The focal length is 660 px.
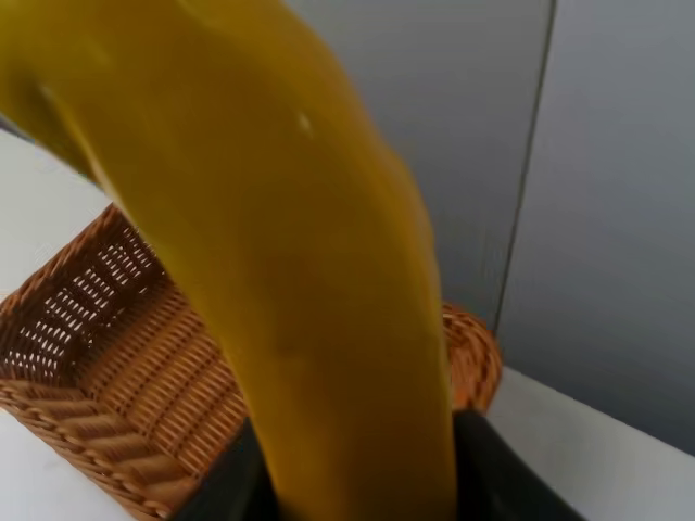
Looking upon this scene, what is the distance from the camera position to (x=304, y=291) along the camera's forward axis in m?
0.071

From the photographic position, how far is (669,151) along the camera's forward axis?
1.168ft

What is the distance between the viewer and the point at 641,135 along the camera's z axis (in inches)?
14.15

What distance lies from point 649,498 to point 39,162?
645mm

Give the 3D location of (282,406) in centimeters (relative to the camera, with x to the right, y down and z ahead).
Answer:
(-0.8, 1.7, 7.7)

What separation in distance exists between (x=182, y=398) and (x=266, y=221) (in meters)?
0.410

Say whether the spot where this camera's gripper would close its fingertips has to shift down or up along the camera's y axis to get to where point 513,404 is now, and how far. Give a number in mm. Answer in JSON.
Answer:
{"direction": "down", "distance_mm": 66}

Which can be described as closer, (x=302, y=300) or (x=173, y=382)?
(x=302, y=300)

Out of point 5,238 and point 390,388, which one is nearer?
point 390,388

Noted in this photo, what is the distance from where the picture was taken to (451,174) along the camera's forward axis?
507 mm

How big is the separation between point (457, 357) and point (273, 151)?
0.369 meters

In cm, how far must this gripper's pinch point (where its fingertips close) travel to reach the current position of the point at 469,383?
28.7

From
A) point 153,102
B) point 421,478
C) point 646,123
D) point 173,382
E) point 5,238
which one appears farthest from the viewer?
point 5,238

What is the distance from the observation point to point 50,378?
458mm

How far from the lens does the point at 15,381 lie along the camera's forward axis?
42.5 cm

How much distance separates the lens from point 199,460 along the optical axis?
0.423 m

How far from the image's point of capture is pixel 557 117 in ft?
1.276

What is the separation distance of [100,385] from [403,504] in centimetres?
42.1

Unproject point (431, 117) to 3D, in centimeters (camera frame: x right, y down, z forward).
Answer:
(6.0, -10.7, 48.9)

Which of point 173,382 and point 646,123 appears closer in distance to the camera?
point 646,123

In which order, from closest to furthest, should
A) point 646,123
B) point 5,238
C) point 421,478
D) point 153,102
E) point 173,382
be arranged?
point 153,102
point 421,478
point 646,123
point 173,382
point 5,238

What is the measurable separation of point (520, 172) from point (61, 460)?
358 mm

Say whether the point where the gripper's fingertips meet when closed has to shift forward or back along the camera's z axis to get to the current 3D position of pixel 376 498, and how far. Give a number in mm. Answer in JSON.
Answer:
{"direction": "back", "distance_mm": 35}

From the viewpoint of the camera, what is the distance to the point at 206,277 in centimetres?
7.0

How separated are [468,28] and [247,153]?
39.4cm

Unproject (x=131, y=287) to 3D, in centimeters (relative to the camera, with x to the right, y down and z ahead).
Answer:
(-16.4, 1.9, 50.2)

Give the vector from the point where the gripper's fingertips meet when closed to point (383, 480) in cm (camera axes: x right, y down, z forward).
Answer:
(0.2, -0.2, -3.7)
